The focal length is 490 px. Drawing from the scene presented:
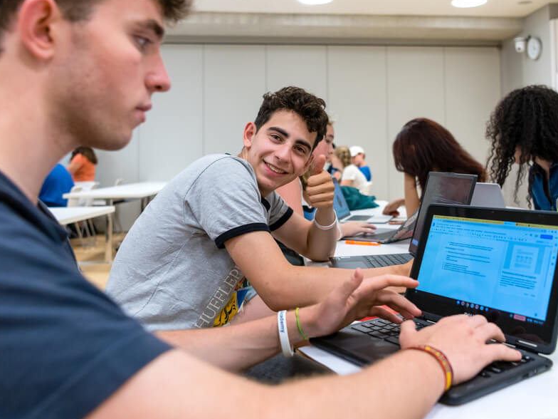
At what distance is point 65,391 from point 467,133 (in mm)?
7724

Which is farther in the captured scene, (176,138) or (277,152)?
(176,138)

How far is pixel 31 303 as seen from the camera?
1.26 feet

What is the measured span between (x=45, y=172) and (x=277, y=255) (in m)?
0.65

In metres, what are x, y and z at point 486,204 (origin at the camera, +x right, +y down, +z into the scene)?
(0.80, -0.02, 1.95)

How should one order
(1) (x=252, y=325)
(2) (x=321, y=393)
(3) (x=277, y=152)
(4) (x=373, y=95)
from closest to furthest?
(2) (x=321, y=393) < (1) (x=252, y=325) < (3) (x=277, y=152) < (4) (x=373, y=95)

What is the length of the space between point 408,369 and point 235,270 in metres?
0.70

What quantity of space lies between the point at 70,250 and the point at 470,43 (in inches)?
300

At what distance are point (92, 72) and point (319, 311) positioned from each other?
1.93ft

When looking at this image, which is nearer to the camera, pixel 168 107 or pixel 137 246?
pixel 137 246

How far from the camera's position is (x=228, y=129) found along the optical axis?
6.98 metres

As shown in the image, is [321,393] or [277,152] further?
[277,152]

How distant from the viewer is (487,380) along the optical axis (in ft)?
2.31

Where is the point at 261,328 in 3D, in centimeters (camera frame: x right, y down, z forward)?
(-4, 24, 99)

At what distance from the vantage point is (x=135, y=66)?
0.58 m

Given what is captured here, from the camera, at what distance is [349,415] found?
50 centimetres

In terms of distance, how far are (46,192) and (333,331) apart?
13.6 ft

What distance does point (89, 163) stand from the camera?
6359mm

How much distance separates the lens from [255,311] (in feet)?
5.51

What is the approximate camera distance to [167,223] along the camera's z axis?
1.22 m

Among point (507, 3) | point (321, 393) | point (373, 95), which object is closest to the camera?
point (321, 393)

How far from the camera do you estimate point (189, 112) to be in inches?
273

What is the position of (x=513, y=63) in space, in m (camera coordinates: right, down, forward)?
(3.23, -2.01, 7.08)
